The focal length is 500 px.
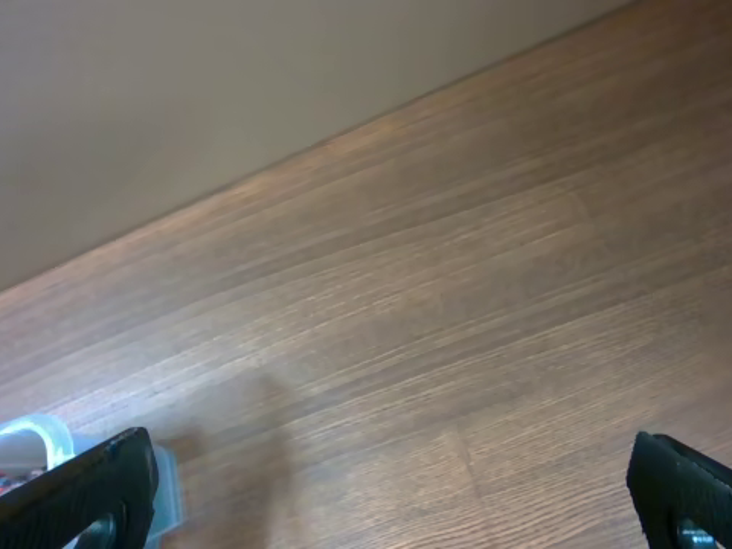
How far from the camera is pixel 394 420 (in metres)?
0.389

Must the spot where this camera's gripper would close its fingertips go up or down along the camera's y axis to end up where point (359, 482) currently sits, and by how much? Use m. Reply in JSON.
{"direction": "down", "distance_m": 0.126}

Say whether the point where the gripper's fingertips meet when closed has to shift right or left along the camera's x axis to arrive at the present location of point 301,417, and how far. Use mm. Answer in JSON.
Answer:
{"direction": "left", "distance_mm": 59}

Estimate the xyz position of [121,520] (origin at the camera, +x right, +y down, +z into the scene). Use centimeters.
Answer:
(-4.1, 4.1, 8.6)

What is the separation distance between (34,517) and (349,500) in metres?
0.345

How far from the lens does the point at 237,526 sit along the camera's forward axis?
1.295 ft

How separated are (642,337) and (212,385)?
0.353 m

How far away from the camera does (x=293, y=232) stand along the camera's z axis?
0.462 metres

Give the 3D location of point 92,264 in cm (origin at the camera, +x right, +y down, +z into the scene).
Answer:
(-26.6, -1.0, 50.4)

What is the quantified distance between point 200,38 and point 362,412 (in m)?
0.297

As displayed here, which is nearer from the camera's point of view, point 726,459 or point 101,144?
point 726,459

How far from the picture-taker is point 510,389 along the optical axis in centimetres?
37.4

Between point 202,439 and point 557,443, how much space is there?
28.6cm

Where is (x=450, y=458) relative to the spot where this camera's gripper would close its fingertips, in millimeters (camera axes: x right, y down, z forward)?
(57, 105, 276)

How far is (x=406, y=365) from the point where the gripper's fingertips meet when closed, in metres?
0.309

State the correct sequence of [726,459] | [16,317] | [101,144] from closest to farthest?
[726,459], [101,144], [16,317]

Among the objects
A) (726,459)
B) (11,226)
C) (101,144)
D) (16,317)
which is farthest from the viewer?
(16,317)

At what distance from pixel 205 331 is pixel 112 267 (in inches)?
4.95

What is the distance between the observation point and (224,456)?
41.4 centimetres

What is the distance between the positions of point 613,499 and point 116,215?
0.482 m

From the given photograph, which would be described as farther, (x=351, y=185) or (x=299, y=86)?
(x=351, y=185)

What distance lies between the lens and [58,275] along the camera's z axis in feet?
1.673

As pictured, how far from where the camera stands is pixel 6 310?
0.512 m

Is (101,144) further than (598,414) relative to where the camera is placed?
Yes

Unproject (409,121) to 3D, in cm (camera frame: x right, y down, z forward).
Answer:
(4.2, -14.6, 46.8)

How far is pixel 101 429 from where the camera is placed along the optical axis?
0.449 m

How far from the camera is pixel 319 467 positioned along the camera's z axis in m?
0.393
